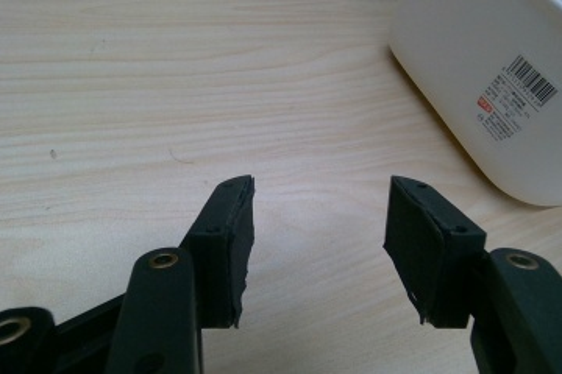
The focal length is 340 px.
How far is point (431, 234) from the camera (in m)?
0.08
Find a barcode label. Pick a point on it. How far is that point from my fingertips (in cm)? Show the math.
Where the fingertips would meet: at (324, 206), depth: about 11.2 cm
Barcode label: at (520, 70), depth: about 14.9 cm
Forward = object depth - fingertip depth = 14.9 - 11.2 = 3.7 cm
Right of the fingertips: about 9.1 cm
Down from the fingertips: about -5.8 cm
Total distance = sqrt(forward^2 + right^2 + down^2) = sqrt(3.7^2 + 9.1^2 + (-5.8)^2) = 11.4 cm
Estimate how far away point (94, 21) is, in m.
0.21
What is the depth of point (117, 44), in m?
0.20
